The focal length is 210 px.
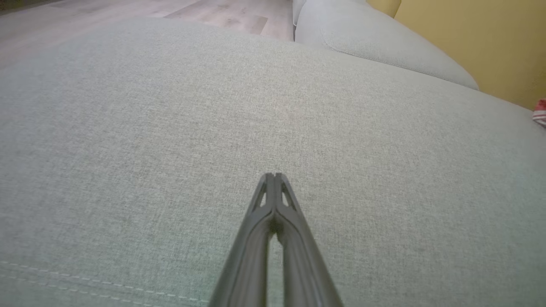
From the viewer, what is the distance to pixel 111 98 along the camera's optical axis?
18.9 cm

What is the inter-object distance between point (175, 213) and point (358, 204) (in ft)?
0.445

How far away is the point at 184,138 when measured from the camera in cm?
17.3

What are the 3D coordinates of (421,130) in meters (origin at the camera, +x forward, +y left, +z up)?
(0.237, -0.172, 0.037)

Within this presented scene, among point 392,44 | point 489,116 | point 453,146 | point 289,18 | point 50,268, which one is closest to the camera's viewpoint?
point 50,268

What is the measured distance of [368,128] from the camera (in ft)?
0.726

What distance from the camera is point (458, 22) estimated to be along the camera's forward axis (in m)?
0.811

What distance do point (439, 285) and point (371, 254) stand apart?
0.054m

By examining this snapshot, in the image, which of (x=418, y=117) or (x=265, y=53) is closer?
(x=418, y=117)

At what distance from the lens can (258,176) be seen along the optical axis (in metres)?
0.163

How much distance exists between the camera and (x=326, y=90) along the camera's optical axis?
0.848 feet

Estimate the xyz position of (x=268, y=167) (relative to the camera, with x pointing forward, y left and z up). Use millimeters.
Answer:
(169, 3, -4)

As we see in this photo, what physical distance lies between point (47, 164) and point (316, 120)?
22.4 centimetres

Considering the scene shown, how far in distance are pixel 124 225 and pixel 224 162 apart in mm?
78

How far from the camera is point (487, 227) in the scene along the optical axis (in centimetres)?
17.2

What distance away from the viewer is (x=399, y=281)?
0.139m

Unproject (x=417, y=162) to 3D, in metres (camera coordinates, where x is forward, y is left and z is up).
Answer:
(0.202, -0.143, 0.000)

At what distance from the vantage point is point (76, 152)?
0.150 m

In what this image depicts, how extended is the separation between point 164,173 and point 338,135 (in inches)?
6.24

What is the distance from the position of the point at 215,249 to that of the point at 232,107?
0.133 m

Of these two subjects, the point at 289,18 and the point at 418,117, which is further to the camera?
the point at 289,18

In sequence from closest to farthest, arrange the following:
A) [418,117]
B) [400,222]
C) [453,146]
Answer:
[400,222] < [453,146] < [418,117]

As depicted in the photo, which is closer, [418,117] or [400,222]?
[400,222]
